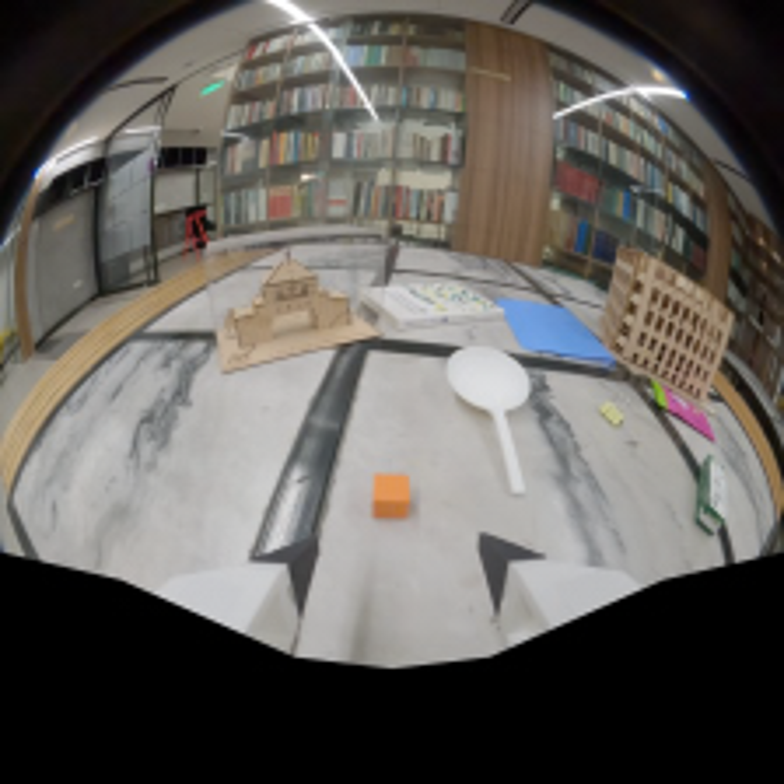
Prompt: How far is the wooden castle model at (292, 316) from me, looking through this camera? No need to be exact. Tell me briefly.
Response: 0.53 m, roughly.

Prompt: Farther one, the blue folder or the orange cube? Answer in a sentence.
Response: That would be the blue folder.

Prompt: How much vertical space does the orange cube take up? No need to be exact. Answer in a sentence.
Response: It's 0.03 m tall.

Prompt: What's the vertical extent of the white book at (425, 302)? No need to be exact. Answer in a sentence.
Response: It stands 0.05 m high.

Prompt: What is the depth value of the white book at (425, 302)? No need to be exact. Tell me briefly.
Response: Depth: 0.65 m.

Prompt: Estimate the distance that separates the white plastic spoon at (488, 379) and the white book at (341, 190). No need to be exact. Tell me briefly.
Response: Roughly 2.10 m in a straight line.

